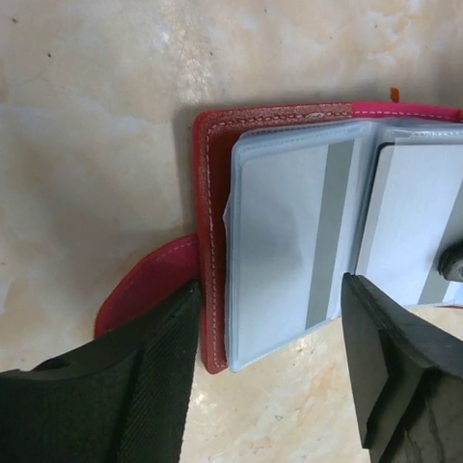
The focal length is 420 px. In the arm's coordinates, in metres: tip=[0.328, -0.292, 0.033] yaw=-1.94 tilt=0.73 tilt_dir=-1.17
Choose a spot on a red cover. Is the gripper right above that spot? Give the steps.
Red cover: at (222, 124)
Where the gripper would land: (265, 276)
Offset right in the image ≈ -0.014 m
Offset up in the image ≈ 0.057 m
Image right, in the arm's axes = (cos(yaw), sin(yaw)) = (cos(-1.94), sin(-1.94)) = (-0.361, -0.933)
Image up, in the arm's axes = (-sin(yaw), cos(yaw)) = (0.933, -0.361)
Move = offset right · image right + offset up · image up = -0.014 · (-0.361, -0.933) + 0.057 · (0.933, -0.361) = (0.058, -0.008) m
New position = tip + move = (0.328, -0.292) + (0.058, -0.008) = (0.386, -0.300) m
Distance to move = √(0.058² + (-0.008)²) = 0.059 m
Lined up (within 0.02 m)? 0.059 ≥ 0.02, so no
